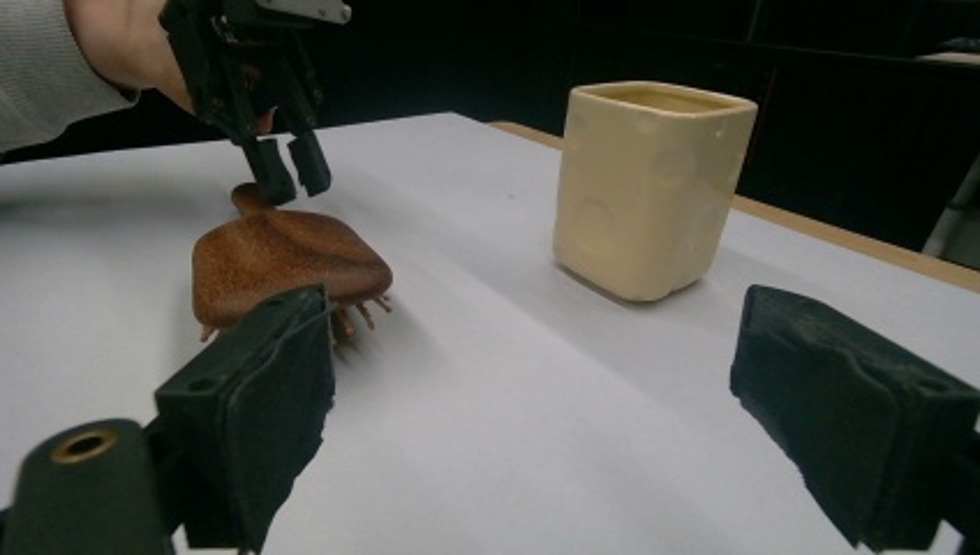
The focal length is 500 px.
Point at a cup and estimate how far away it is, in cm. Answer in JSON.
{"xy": [657, 135], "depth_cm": 23.9}
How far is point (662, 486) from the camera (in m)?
0.186
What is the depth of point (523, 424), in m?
0.211
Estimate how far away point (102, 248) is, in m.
0.325
